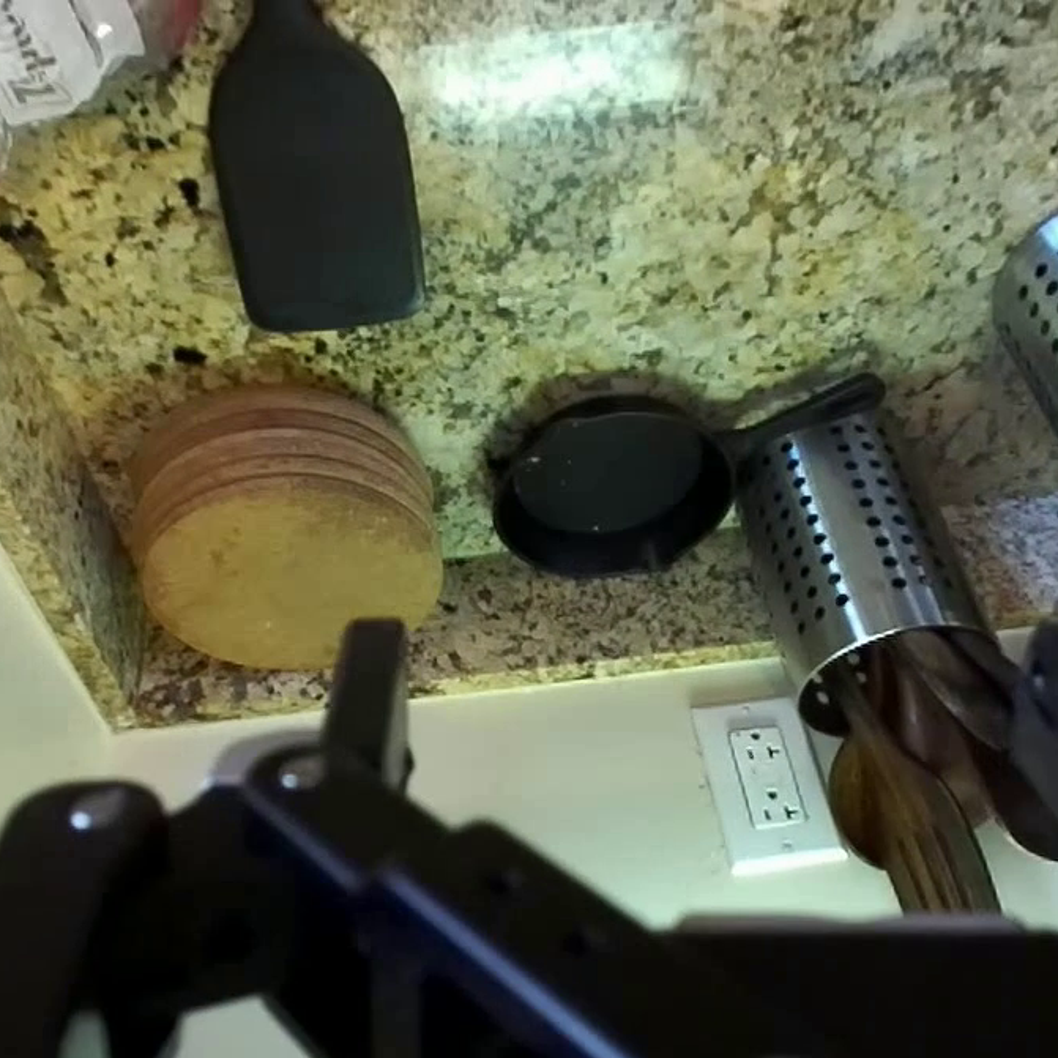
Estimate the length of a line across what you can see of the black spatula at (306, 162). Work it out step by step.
Physical span ≈ 9.2 cm
Edge pixels: (216, 177), (407, 147)
Apparent span = √((407 - 216)² + (177 - 147)²) = 193 px
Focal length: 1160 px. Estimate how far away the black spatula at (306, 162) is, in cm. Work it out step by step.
Depth = focal length × physical span / apparent span = 1160 × 9.2 / 193 = 55.3 cm
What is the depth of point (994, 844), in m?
0.705
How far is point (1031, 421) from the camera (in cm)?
76.3
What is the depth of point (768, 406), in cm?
72.4
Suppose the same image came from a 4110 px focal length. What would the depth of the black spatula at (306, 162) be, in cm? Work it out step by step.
Depth = focal length × physical span / apparent span = 4110 × 9.2 / 193 = 195.9 cm
